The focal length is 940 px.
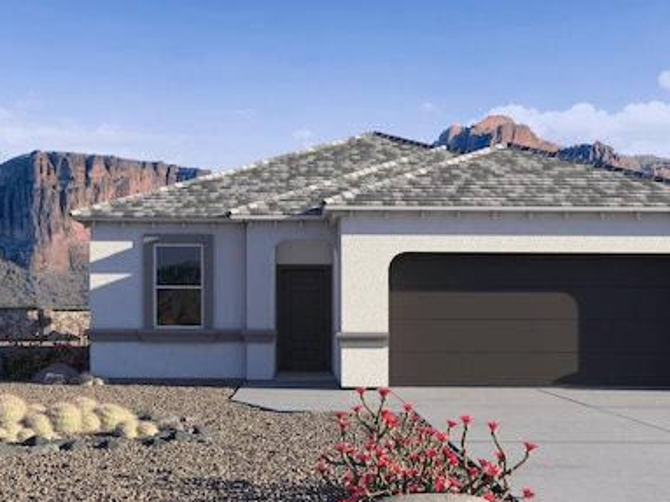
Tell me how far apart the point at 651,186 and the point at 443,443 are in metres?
10.8

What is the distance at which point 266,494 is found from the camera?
7566 mm

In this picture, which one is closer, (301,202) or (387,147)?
(301,202)

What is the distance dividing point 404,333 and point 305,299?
9.62 ft

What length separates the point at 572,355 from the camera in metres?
16.1

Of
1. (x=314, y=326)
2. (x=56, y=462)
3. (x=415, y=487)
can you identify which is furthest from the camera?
(x=314, y=326)

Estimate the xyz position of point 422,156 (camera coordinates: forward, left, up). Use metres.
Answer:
(20.17, -1.88, 2.03)

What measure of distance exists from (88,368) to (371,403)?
270 inches

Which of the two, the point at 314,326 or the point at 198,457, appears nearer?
the point at 198,457

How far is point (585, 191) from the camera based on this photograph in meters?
16.3

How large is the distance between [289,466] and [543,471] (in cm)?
232

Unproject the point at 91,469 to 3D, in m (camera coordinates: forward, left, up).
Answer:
(8.81, 2.22, -2.01)

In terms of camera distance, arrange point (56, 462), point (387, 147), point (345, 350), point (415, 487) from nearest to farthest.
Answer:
point (415, 487) < point (56, 462) < point (345, 350) < point (387, 147)

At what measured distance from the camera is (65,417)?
428 inches

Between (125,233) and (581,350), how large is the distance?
28.0 feet

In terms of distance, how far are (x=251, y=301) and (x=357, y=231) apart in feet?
9.37

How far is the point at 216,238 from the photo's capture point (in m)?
17.7

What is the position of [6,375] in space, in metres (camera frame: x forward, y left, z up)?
(18.85, 6.41, -2.43)

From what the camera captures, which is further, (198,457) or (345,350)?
(345,350)

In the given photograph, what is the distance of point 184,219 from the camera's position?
1752 centimetres

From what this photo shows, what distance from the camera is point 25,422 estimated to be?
10909 millimetres

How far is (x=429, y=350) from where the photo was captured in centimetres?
1620

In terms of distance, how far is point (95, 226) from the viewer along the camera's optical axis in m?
17.7
